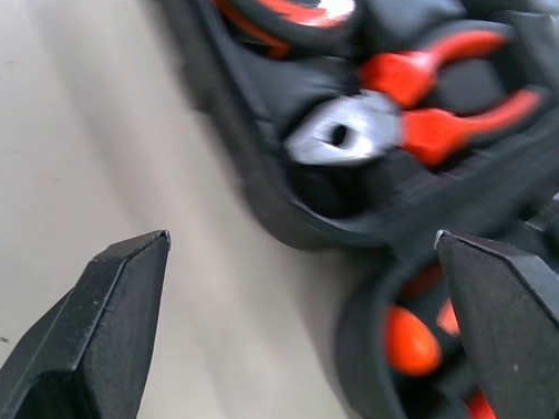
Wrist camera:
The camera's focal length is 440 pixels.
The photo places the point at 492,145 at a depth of 7 inches.
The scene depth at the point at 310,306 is 6 inches.
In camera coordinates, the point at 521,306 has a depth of 3 inches.
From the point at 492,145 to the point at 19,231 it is 7 inches.
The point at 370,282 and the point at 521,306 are 3 inches apart.
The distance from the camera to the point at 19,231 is 5 inches.
